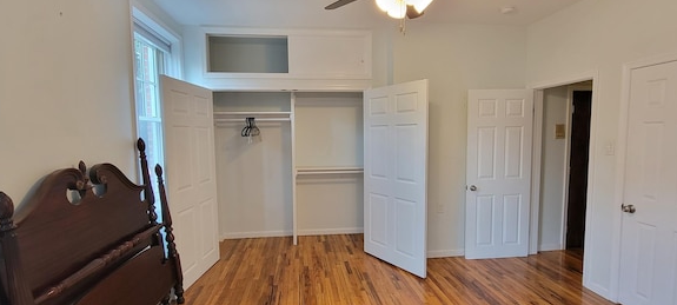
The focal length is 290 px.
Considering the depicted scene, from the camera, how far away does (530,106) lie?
336 centimetres

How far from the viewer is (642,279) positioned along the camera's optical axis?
7.74 feet

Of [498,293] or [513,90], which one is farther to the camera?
[513,90]

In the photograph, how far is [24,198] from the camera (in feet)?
4.68

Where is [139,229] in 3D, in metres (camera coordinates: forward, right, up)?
(2.15, -1.49, -0.57)

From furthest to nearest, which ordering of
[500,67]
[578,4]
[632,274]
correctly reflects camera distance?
[500,67], [578,4], [632,274]

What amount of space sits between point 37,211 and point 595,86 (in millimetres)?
4159

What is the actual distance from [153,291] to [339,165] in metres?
2.61

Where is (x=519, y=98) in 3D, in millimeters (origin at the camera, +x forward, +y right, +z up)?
(3342, 2070, 619)

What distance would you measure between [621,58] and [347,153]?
2.94 meters

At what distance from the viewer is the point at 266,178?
4099mm

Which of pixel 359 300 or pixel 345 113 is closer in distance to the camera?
pixel 359 300

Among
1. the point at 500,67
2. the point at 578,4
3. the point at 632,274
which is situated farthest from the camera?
the point at 500,67

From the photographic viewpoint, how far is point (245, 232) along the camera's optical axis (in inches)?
163

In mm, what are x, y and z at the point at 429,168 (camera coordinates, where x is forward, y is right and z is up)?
(3446, 1072, -196)

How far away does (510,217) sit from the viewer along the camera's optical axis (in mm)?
3450

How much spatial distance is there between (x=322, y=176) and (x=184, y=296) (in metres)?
2.17

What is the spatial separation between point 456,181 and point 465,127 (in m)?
0.65

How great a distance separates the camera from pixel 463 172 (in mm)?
3487

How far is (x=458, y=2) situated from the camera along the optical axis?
112 inches

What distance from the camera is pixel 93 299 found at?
1.54 metres

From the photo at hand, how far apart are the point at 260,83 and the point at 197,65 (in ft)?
2.45

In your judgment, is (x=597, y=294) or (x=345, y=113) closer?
(x=597, y=294)
